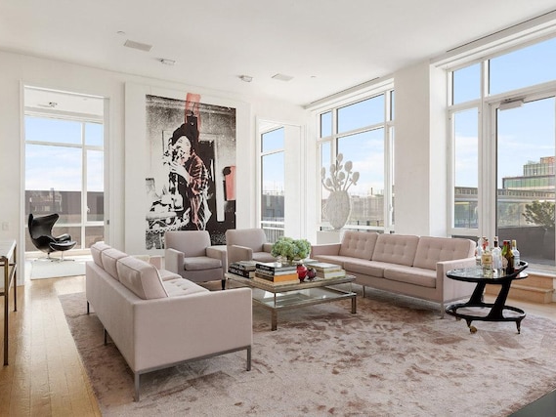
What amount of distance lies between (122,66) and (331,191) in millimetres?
4299

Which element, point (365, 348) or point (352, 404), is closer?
point (352, 404)

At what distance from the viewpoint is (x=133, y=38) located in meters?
5.44

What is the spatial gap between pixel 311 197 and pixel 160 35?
487cm

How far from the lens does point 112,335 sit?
2904 millimetres

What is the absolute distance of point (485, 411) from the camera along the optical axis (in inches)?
89.9

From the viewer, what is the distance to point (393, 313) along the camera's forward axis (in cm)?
438

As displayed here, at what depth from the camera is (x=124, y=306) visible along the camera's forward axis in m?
2.58

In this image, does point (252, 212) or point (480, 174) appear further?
point (252, 212)

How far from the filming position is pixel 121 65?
6.48 m

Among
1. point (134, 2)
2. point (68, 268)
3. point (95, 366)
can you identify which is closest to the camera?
point (95, 366)

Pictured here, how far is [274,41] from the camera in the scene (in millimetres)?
5520

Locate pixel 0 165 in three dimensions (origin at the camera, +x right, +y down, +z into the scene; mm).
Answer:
(-4036, -626, 5897)

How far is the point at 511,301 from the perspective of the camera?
504 cm

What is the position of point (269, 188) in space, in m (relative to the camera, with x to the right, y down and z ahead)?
(-0.20, -0.46, 9.42)

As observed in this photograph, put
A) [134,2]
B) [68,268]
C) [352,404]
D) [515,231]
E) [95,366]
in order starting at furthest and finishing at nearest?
[68,268]
[515,231]
[134,2]
[95,366]
[352,404]

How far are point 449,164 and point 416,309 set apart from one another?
280 centimetres

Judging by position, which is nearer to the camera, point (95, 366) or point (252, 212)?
point (95, 366)

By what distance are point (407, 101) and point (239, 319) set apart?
200 inches

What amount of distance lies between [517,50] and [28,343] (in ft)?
21.8

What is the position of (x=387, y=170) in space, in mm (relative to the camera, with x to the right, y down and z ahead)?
(2034, -708, 7446)

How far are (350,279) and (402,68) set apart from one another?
156 inches

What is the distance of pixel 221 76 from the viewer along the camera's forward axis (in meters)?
6.98
